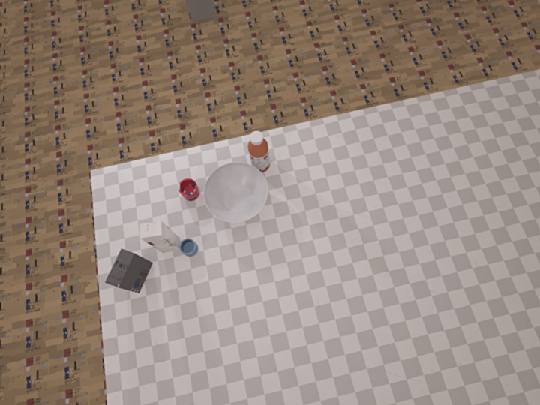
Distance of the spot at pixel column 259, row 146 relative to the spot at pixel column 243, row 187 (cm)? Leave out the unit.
14
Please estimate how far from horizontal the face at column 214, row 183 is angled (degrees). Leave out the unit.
52
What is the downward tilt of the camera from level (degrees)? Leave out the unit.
70
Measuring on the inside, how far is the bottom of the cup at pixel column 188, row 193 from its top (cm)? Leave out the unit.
4
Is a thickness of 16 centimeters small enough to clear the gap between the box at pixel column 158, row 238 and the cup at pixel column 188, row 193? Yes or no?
no
